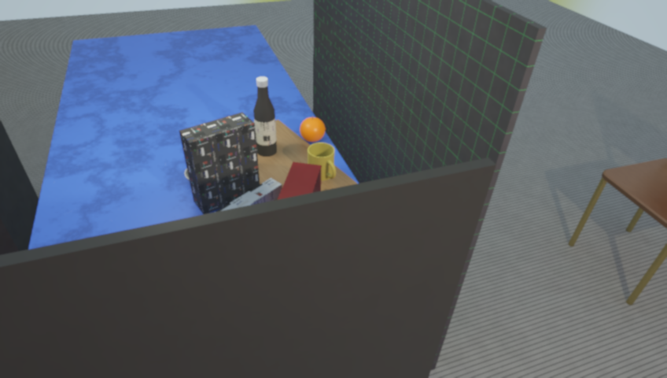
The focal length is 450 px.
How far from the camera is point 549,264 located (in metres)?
2.221

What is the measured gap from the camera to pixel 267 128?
1.272m

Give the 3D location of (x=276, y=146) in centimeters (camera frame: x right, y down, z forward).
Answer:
(-16.9, -12.7, 133.8)

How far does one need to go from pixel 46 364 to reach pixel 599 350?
198.0 cm

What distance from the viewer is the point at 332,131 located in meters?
2.357

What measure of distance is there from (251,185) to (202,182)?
0.454ft

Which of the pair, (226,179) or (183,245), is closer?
(183,245)

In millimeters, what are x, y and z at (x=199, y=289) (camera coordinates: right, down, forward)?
(-187, 140, 631)

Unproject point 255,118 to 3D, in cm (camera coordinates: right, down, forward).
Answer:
(-21.9, -19.7, 126.3)

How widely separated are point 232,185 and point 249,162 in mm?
72

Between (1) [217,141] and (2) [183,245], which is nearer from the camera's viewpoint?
(2) [183,245]

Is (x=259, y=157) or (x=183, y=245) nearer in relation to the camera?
(x=183, y=245)

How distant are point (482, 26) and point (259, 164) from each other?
68.8cm

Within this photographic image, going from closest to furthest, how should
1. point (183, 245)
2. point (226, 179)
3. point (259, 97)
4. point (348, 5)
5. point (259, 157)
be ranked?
point (183, 245) → point (226, 179) → point (259, 97) → point (259, 157) → point (348, 5)

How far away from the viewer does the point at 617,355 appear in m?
1.840

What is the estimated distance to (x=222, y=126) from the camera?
3.442 feet

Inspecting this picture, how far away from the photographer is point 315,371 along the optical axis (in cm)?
87.8

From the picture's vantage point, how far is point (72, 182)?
121.0 centimetres

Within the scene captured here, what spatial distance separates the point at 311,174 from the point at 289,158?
238mm

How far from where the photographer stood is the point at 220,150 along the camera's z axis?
105.1 centimetres

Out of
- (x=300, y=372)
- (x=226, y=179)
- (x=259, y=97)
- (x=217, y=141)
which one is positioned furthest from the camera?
(x=259, y=97)

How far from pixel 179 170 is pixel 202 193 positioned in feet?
0.738

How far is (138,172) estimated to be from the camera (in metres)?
1.252
